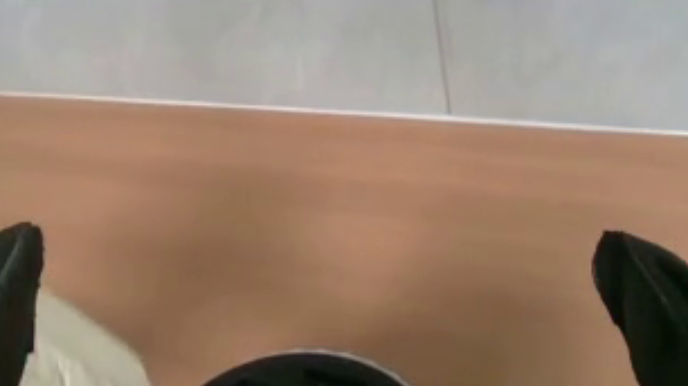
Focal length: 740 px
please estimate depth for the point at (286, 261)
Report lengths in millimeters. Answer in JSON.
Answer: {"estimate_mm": 664}
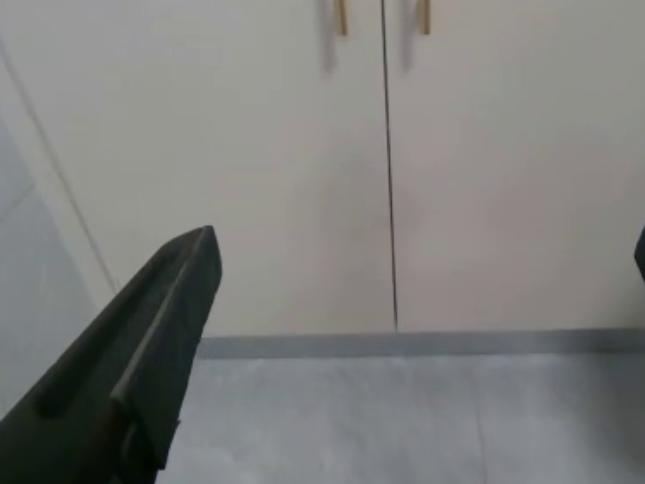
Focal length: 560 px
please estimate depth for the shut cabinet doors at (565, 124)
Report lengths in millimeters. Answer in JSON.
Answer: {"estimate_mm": 620}
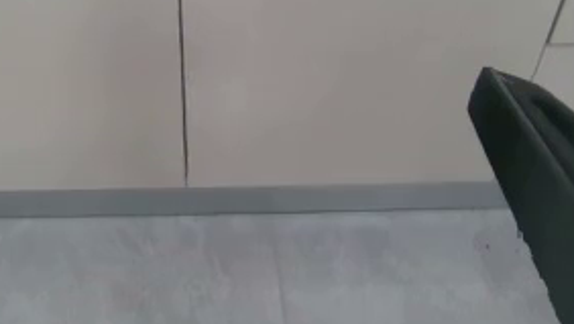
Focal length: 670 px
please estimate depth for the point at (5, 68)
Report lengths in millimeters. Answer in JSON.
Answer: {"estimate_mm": 715}
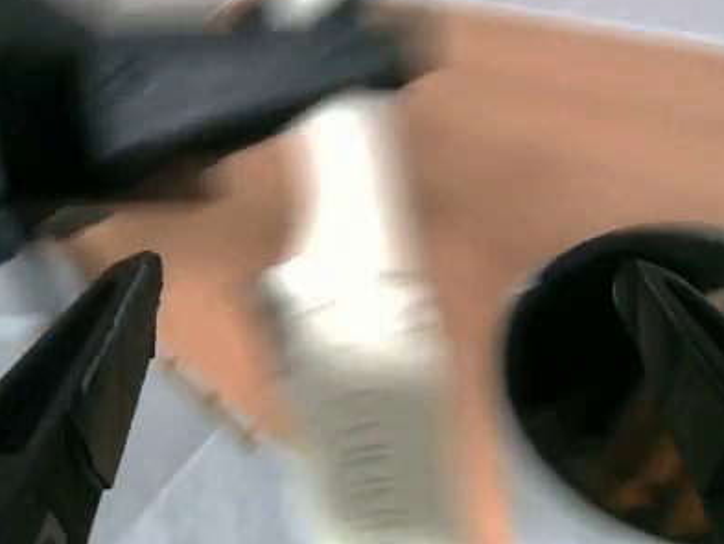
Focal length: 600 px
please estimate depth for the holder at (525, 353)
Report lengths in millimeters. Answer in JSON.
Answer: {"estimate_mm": 248}
